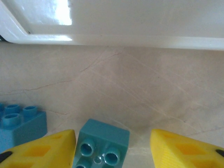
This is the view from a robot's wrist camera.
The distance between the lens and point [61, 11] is 5cm.
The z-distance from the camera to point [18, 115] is 9cm.
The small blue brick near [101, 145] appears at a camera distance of 8cm.
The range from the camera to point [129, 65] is 9cm.
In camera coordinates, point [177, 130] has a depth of 9cm.
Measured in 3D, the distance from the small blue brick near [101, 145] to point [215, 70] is 8cm.
